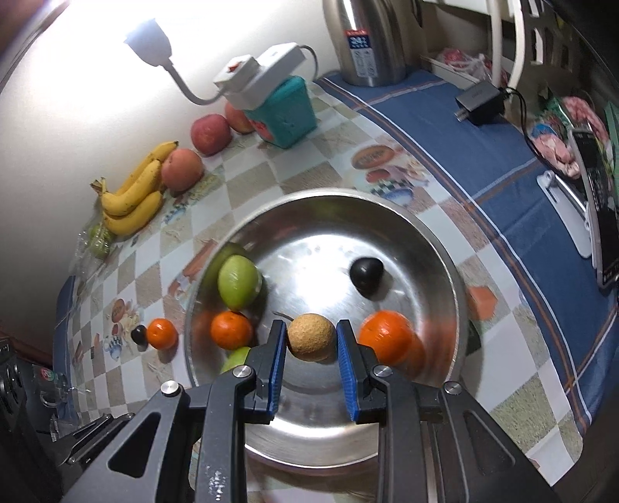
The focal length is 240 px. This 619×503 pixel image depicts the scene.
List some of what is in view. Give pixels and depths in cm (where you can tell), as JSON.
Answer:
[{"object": "steel bowl", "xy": [425, 240], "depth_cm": 16.1}, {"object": "black charger", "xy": [482, 101]}, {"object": "worktop", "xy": [247, 170], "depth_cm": 31.0}, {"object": "lamp", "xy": [149, 42]}, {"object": "blue striped cloth", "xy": [457, 128], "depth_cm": 23.2}]

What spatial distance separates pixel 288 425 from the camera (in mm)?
166

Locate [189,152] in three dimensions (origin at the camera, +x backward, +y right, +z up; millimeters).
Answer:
(-314, -190, 182)

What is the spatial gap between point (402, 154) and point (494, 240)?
5.53 inches

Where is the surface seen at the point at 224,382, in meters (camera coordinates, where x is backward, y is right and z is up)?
(-0.073, -0.030, -0.041)

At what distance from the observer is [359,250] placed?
0.210m

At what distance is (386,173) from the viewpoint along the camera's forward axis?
0.233m

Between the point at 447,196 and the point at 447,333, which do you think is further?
the point at 447,196

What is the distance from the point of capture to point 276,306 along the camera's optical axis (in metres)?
0.216

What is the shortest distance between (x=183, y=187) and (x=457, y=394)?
1.347ft

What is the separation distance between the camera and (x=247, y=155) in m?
0.328

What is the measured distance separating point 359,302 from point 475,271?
106 millimetres

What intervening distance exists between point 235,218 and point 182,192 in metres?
0.164

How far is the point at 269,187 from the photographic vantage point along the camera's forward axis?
27.9 centimetres

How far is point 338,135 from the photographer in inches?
11.17

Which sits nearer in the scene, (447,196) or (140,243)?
(447,196)

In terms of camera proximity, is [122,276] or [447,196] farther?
[122,276]

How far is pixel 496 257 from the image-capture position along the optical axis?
163 millimetres
